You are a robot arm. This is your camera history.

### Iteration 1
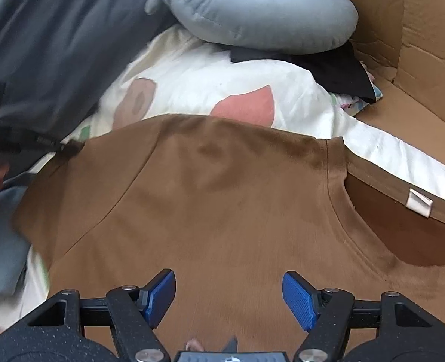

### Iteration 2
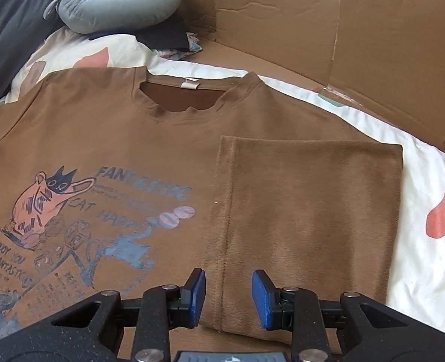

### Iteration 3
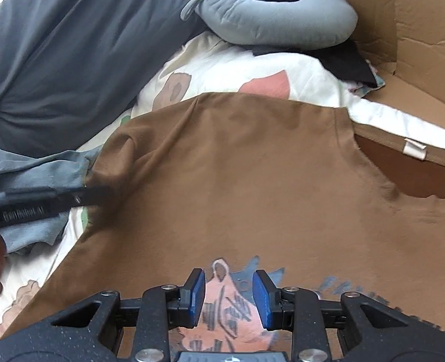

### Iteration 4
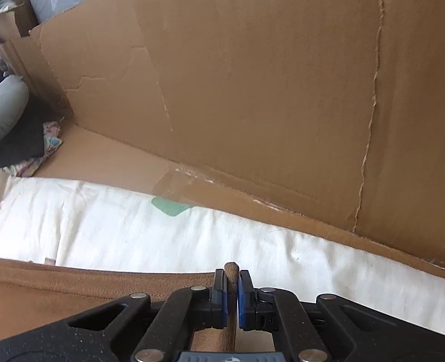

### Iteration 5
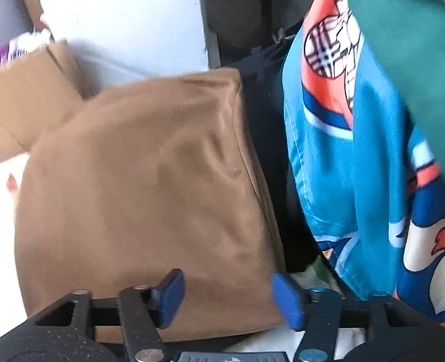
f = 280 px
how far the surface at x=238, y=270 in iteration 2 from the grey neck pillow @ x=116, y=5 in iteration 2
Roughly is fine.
approx. 52 centimetres
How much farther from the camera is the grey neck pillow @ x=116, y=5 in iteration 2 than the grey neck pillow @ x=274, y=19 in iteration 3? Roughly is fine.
7 centimetres
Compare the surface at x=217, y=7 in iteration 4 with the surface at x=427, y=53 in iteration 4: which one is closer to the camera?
the surface at x=427, y=53 in iteration 4
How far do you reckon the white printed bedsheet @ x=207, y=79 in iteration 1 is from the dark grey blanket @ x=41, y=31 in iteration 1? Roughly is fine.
approx. 28 centimetres
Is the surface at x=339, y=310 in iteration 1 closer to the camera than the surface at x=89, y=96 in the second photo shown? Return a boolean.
true
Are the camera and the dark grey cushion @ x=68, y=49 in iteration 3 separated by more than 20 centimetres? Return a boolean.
true
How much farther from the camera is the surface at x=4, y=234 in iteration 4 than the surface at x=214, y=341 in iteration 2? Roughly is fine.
13 centimetres
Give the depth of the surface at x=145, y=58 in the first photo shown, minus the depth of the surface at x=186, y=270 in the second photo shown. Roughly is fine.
19 centimetres
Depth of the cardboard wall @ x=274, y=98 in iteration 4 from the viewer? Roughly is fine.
approx. 19 centimetres
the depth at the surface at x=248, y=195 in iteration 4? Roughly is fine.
approx. 28 centimetres
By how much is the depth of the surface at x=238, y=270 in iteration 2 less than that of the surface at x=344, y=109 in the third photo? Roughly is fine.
12 centimetres
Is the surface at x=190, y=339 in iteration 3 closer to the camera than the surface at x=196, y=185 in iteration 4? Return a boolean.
true
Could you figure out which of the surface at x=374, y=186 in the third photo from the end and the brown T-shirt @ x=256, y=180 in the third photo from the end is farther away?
the brown T-shirt @ x=256, y=180 in the third photo from the end
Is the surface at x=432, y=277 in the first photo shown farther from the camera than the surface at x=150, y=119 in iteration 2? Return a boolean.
false
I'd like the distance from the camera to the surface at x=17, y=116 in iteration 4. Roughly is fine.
approx. 40 centimetres
